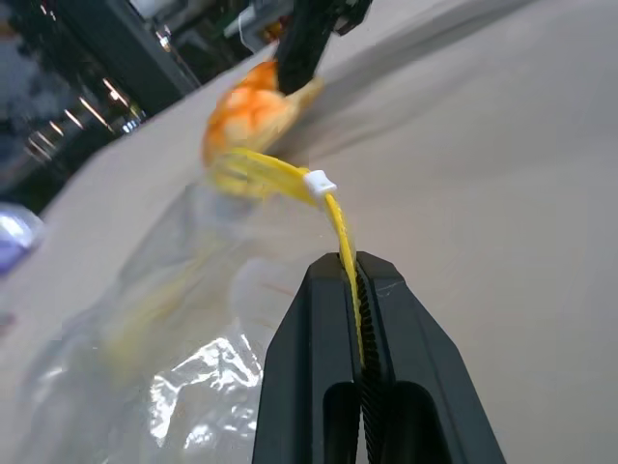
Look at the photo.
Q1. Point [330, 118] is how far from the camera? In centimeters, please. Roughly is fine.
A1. It's 27cm away.

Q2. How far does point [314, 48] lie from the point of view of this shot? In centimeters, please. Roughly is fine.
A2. It's about 24cm away.

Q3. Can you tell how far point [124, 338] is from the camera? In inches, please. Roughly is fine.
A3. Depth: 8in.

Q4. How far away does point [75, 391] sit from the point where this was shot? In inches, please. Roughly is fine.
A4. Close to 8in.

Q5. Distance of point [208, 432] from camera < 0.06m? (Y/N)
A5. N

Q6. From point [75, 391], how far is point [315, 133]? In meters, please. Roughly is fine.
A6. About 0.22m apart.

